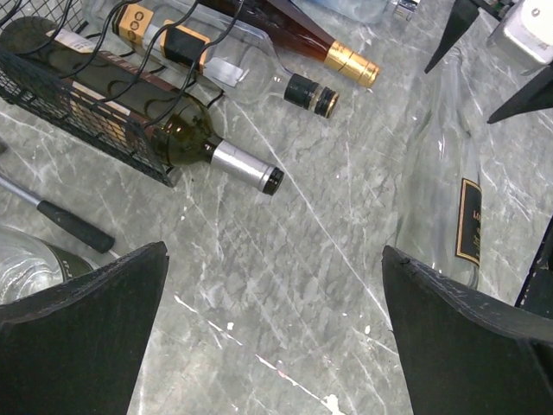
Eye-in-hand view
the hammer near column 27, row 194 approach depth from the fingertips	16.0 centimeters.
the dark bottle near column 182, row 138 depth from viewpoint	35.0 centimeters.
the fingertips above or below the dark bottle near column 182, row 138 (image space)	Below.
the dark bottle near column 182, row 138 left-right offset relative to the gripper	Left 9.5 centimeters.
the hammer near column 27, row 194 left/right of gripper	Left.
